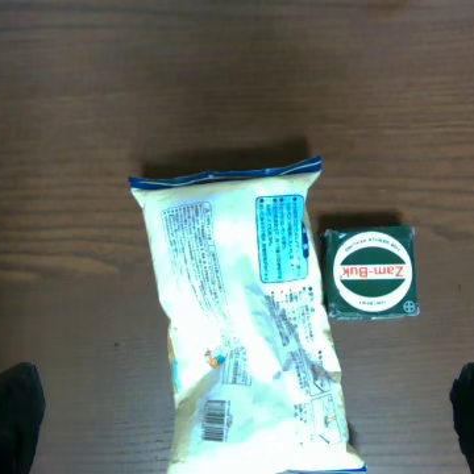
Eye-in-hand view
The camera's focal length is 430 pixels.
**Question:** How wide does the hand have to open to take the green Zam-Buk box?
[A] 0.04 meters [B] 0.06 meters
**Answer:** [B]

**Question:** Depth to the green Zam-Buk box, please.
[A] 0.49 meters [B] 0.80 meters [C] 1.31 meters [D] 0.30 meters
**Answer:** [D]

